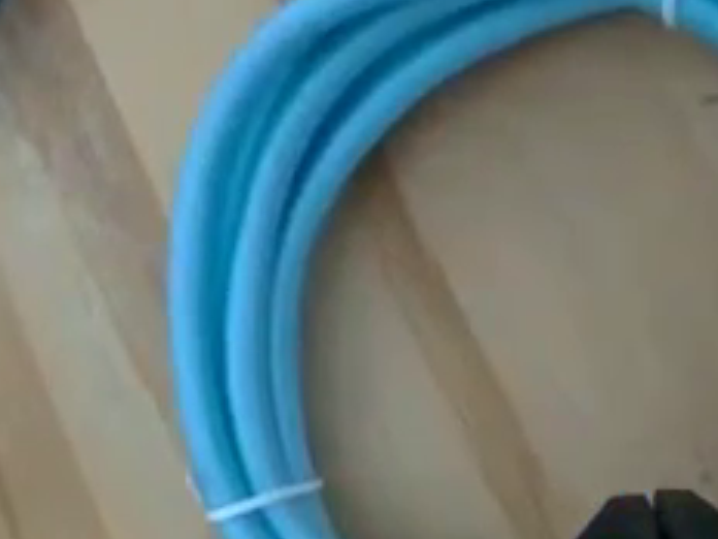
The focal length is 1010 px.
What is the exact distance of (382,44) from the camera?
0.517 feet

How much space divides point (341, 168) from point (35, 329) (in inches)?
3.54

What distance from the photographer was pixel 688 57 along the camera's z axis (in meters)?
0.143

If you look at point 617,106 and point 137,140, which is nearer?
point 617,106

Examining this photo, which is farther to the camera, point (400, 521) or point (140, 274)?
point (140, 274)

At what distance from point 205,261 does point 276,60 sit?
1.36 inches

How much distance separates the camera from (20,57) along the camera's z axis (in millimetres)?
227

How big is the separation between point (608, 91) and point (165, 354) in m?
0.100

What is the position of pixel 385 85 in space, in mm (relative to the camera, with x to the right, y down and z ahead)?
(5, -28, 161)

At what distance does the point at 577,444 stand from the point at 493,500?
0.018m

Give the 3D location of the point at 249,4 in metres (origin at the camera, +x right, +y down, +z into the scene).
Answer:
(-0.018, -0.047, 0.192)

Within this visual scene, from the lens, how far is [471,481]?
16.1 cm

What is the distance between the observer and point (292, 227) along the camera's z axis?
169mm

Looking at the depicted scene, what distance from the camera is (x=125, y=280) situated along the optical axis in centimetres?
20.8

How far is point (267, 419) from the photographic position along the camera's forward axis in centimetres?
16.8

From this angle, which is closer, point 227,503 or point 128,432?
point 227,503

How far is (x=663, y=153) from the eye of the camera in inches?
5.68
